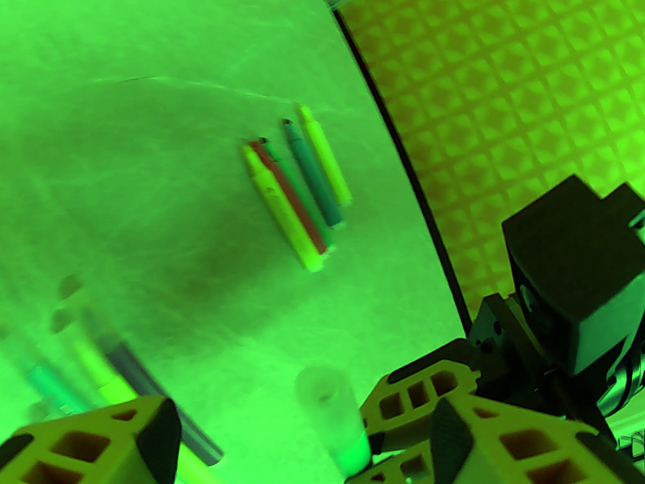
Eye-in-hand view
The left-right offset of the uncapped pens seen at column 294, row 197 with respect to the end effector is 17 mm right.
